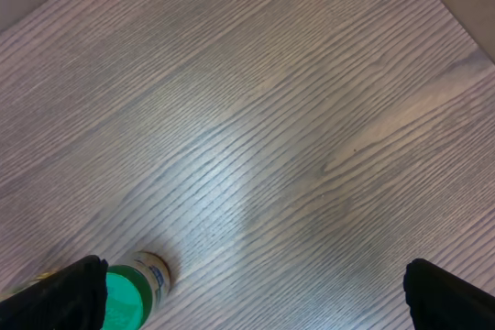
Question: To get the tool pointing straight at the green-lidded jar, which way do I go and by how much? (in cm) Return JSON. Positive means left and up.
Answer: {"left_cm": 11.6, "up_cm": -13.9}

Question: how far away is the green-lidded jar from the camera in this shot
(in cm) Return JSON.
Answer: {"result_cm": 27.4}

